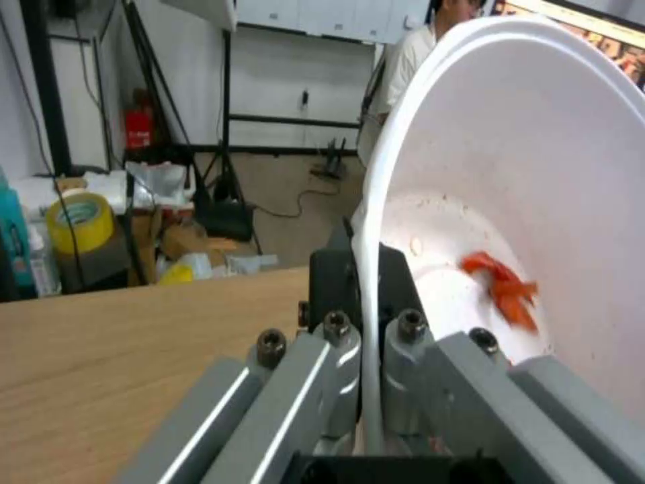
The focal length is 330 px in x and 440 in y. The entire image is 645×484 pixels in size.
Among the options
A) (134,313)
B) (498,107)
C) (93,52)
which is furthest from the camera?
(93,52)

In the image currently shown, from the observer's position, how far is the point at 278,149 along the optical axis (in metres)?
2.979

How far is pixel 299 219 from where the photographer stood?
95.46 inches

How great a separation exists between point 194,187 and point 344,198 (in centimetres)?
128.2

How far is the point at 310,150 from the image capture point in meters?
3.114

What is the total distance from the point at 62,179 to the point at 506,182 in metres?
1.118

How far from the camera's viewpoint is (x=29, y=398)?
0.391 metres

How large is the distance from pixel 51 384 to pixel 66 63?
1.286 meters

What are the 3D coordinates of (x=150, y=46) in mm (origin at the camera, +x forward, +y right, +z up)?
(2174, -1149, 995)

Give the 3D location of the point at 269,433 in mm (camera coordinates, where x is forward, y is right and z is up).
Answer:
(67, -11, -29)

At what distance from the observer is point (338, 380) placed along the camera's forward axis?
0.094 metres

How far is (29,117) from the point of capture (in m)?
0.981

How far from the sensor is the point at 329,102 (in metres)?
3.015

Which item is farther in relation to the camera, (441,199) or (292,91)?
(292,91)

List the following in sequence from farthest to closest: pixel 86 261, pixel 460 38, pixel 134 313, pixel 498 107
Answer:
pixel 86 261
pixel 134 313
pixel 498 107
pixel 460 38

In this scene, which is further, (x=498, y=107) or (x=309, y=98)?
(x=309, y=98)

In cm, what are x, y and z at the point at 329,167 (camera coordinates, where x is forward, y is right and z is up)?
(299.0, 6.8, 52.1)

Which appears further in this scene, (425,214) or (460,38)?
(425,214)

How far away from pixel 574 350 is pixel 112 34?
2.213 m

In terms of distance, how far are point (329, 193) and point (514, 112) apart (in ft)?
8.575

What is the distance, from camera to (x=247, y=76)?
2.628 metres

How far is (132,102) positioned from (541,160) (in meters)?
2.616

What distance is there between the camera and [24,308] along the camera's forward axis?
1.554 ft
